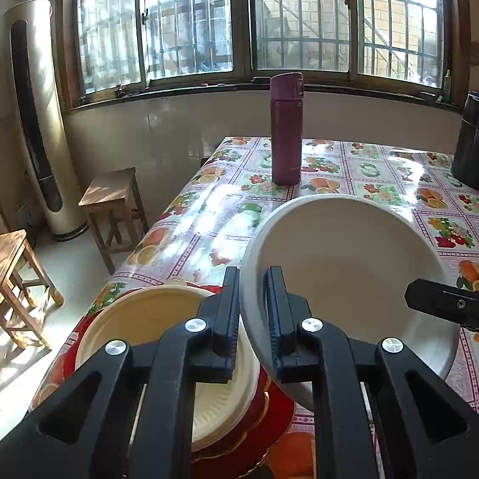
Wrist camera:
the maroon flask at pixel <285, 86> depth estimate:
0.43 meters
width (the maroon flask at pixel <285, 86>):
0.06 meters
